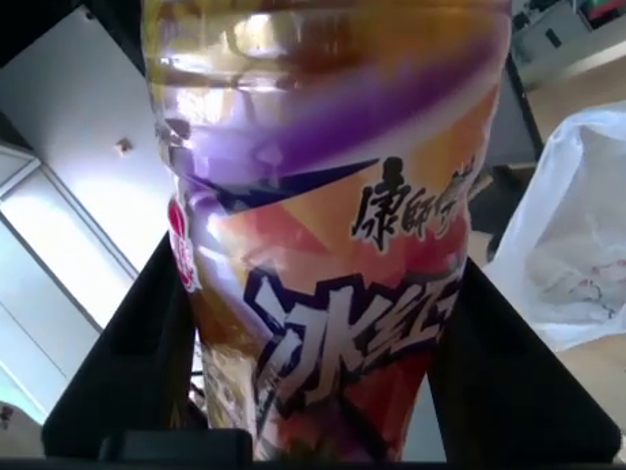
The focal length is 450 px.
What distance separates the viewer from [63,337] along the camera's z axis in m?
1.768

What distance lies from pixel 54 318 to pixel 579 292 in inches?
74.34

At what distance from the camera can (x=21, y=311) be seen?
171.6 cm

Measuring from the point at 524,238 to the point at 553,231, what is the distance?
0.130ft

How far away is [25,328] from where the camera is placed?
5.635 ft

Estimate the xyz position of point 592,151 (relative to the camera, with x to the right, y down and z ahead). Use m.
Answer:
(0.324, -0.098, 0.546)

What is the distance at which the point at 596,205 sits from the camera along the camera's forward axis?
0.569 metres

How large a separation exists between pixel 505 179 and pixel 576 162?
31.3cm

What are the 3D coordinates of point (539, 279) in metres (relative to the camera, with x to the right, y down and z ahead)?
(0.268, 0.053, 0.553)

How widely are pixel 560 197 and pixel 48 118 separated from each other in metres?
2.810

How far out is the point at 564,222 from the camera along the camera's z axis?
57.3cm

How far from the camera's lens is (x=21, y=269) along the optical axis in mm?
1722

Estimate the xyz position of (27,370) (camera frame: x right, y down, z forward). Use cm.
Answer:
(-117.8, 55.9, 170.7)

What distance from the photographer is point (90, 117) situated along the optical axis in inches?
101.14

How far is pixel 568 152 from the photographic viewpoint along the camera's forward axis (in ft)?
1.806

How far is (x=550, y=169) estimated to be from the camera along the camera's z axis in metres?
0.559
